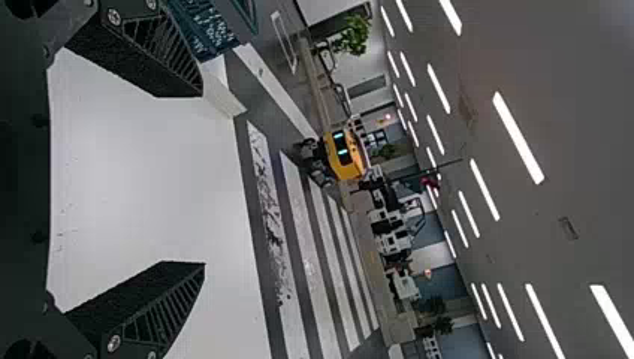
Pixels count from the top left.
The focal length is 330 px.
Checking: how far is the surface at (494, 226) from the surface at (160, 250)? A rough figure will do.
Looks like 7.1 m.
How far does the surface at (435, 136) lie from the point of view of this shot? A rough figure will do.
9.3 m.
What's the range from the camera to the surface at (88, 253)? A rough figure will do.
About 0.3 m.
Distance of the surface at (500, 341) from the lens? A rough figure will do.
9.8 m, roughly.
